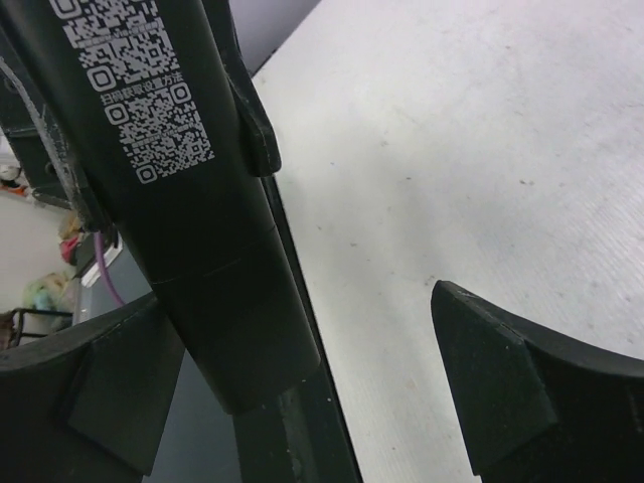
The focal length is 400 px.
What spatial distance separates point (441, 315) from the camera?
0.466 ft

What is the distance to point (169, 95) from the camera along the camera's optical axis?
0.306ft

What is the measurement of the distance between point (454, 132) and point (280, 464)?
333 millimetres

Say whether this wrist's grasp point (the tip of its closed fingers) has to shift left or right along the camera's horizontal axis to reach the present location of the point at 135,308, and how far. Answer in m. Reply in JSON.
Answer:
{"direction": "left", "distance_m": 0.049}

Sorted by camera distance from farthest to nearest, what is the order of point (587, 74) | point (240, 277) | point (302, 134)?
point (302, 134) > point (587, 74) > point (240, 277)

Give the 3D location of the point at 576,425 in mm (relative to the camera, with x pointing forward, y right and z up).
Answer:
(68, 45, -32)

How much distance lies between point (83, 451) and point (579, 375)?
0.316 ft

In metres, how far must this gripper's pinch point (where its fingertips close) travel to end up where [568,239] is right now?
0.199

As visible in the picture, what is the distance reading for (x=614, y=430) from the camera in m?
0.060

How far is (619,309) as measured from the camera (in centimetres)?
23.0

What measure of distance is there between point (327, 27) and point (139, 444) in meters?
0.532

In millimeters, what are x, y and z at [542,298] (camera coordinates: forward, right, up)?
(257, 146, -38)

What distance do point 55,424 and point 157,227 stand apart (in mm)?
48

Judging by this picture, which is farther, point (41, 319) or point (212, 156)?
point (41, 319)

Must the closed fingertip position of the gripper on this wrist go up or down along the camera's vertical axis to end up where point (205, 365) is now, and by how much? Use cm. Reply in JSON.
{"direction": "down", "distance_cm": 2.1}

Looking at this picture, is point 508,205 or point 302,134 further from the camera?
point 302,134

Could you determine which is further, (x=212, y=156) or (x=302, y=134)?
(x=302, y=134)

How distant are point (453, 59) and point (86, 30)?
1.155 feet

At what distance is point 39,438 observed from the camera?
68 millimetres

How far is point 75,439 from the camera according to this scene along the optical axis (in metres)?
0.078

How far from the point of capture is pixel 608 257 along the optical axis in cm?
24.0

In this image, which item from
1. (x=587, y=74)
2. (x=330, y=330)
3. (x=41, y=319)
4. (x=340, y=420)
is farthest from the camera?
(x=41, y=319)

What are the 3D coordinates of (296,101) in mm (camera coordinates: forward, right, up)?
(513, -31, 180)

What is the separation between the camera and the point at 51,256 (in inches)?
91.05

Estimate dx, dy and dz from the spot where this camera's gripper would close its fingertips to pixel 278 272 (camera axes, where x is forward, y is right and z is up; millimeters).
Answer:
(-26, -10, 9)

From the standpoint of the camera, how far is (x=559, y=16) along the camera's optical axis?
30.7 centimetres

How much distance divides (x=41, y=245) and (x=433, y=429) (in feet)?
8.718
